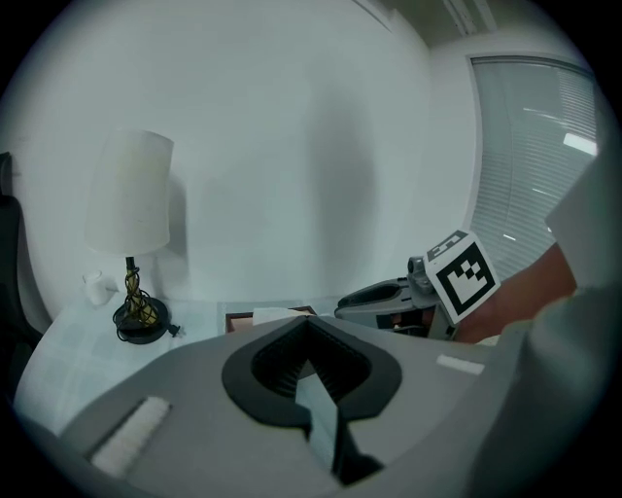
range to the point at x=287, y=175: 350 mm.
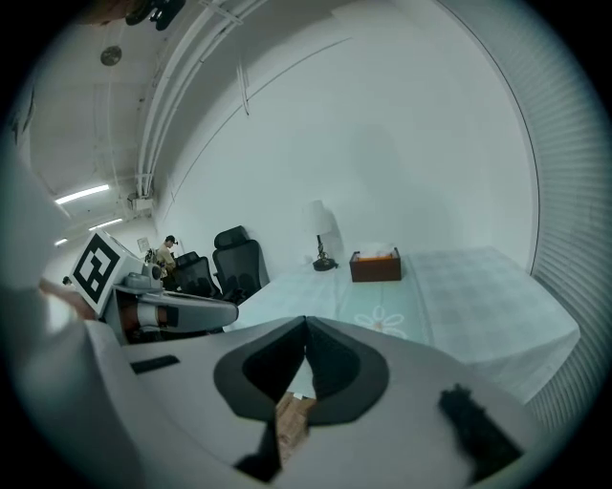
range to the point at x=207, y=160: 1260 mm.
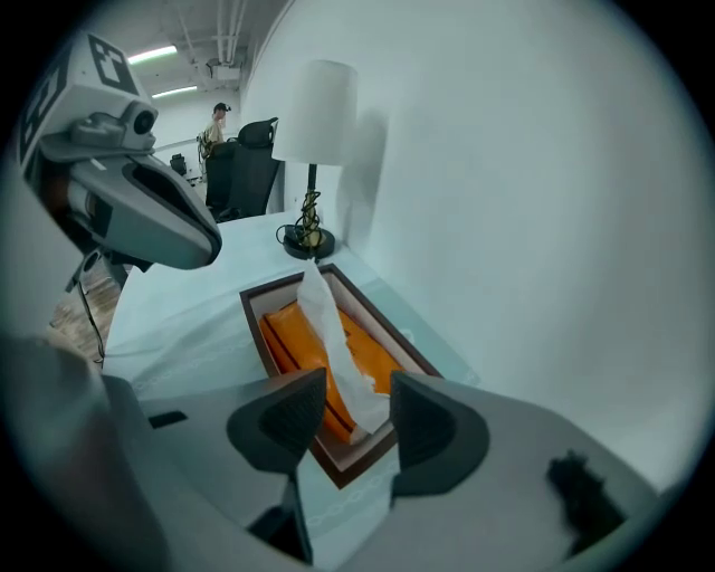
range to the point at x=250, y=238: 428 mm.
